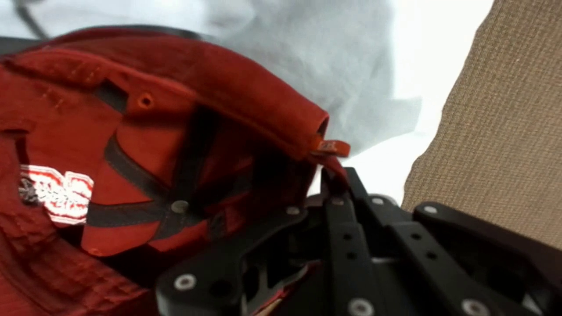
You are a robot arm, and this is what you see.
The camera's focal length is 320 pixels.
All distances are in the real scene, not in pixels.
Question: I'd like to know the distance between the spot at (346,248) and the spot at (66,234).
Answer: 18.5 centimetres.

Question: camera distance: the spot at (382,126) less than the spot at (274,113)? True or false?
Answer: False.

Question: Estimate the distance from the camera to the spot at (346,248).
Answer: 9.3 centimetres.

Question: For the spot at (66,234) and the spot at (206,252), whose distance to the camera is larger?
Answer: The spot at (66,234).

